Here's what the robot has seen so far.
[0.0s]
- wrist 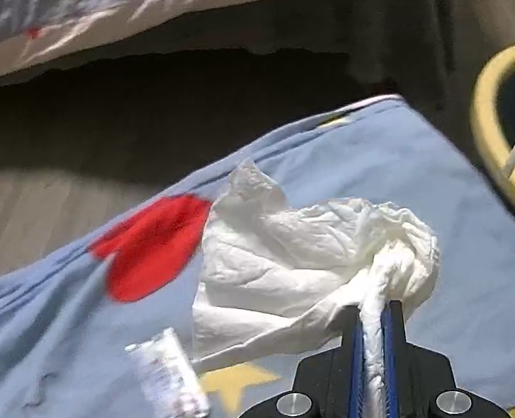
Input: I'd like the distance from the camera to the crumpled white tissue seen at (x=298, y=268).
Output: 13.8 cm
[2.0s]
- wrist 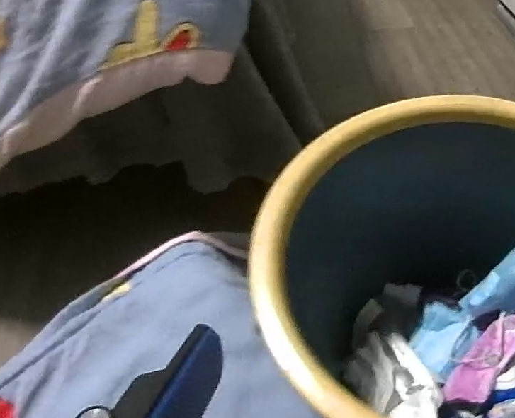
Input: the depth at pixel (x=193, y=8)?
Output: 25.4 cm
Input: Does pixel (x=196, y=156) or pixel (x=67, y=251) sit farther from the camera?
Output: pixel (x=67, y=251)
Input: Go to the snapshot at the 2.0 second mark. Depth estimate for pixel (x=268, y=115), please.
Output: 45.5 cm
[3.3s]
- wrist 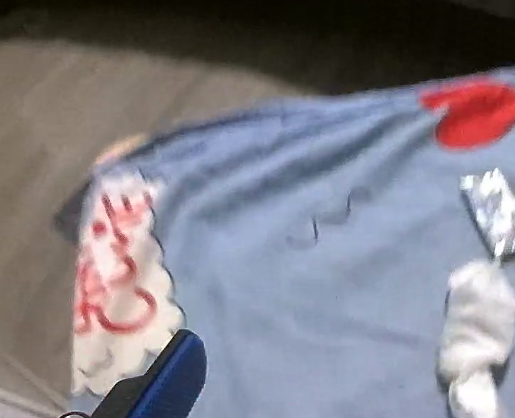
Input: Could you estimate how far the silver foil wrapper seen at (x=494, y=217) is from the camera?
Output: 24.2 cm
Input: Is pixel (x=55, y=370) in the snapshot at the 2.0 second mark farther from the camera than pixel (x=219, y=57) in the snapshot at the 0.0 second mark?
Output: no
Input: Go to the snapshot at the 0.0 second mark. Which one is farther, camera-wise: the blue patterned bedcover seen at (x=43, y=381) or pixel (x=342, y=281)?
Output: the blue patterned bedcover seen at (x=43, y=381)
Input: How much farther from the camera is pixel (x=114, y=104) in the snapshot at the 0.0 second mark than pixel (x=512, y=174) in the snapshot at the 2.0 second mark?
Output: 48.3 cm
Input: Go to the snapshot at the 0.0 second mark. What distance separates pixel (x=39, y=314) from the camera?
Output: 27.0 cm
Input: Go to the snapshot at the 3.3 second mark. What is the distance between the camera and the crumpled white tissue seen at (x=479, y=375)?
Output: 17.8 cm
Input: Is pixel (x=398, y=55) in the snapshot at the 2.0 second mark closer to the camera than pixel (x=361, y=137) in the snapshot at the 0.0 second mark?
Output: no
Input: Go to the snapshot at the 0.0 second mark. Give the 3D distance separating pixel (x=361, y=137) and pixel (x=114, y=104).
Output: 60.3 cm
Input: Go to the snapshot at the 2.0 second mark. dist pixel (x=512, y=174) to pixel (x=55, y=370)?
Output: 36.7 cm
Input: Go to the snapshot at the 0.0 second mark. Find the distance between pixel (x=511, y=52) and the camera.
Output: 31.6 cm
